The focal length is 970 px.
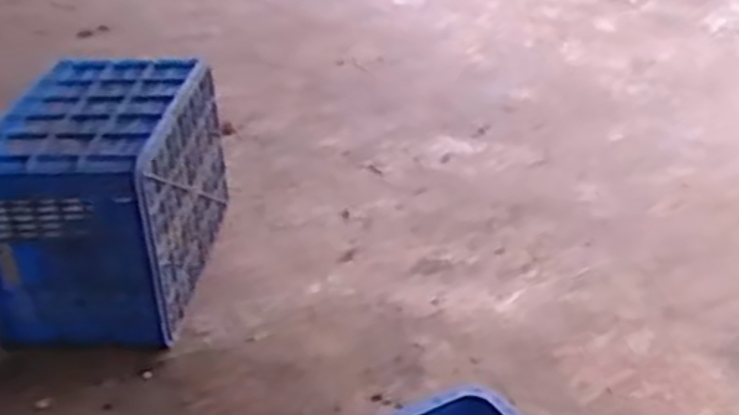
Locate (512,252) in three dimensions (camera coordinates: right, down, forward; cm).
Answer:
(27.4, 8.7, 186.3)

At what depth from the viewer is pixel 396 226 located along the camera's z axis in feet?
6.655

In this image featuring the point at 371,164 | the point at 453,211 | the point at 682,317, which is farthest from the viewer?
the point at 371,164

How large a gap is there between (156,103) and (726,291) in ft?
3.518

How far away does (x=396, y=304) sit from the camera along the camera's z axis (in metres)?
1.741

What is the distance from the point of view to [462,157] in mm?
2241

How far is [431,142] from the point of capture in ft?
7.862

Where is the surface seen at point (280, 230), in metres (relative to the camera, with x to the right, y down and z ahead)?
(-0.189, 0.050, 2.061)

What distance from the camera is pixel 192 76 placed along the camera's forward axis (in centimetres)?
184.0

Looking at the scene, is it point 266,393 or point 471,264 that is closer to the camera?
point 266,393

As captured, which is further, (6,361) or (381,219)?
(381,219)

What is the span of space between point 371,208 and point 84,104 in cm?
63.3

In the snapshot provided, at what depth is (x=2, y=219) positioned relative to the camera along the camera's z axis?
5.206 feet

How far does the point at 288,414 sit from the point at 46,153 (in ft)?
1.900

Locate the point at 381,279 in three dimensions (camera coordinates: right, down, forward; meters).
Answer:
(0.024, 0.136, 1.831)

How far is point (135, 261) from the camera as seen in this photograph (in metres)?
1.618

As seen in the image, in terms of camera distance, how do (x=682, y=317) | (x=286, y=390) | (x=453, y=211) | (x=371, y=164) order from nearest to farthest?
(x=286, y=390), (x=682, y=317), (x=453, y=211), (x=371, y=164)

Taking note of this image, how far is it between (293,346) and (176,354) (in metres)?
0.205

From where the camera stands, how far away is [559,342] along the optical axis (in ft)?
5.270

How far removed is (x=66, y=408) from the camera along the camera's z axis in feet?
5.034

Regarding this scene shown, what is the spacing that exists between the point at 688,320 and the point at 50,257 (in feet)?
3.568

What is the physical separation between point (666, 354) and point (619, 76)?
1209 mm

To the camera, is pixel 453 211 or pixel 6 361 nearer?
pixel 6 361
